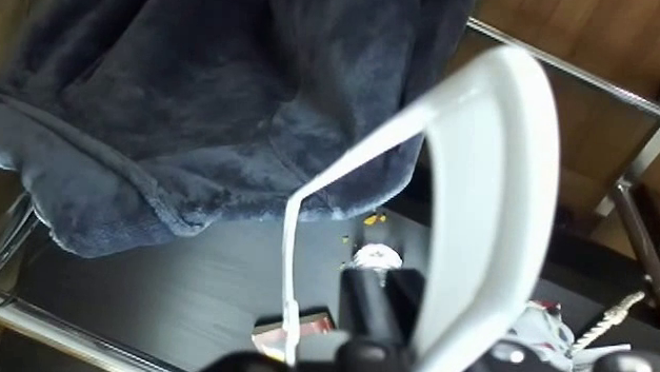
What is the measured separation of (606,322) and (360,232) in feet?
1.035

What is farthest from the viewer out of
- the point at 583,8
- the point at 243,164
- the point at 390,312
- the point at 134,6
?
the point at 583,8

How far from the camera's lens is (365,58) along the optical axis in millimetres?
639

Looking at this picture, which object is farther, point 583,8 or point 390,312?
point 583,8

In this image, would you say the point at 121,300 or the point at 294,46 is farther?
the point at 121,300

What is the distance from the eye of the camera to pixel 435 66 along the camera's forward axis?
705mm

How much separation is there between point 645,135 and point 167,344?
827 millimetres

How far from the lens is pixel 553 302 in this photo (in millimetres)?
965

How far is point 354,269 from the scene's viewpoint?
16.3 centimetres

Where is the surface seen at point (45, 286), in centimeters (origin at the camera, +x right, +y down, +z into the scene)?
(-39.4, 13.8, 103.0)

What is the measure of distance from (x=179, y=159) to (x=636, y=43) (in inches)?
35.16

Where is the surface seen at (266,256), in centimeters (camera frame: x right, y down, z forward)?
(-8.0, 8.9, 96.7)

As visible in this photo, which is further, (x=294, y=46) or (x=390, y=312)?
(x=294, y=46)

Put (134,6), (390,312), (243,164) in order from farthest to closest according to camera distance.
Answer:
(134,6), (243,164), (390,312)

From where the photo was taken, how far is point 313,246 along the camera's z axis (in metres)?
0.951

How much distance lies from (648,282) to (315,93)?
0.565 meters

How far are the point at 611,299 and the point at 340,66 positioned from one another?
522 millimetres

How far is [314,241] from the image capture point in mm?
947

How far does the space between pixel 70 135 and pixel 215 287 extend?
420mm

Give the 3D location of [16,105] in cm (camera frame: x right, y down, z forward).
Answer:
(-28.8, -7.4, 68.9)

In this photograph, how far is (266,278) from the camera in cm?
98.3

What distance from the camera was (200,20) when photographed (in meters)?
0.793

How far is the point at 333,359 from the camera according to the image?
0.125 metres
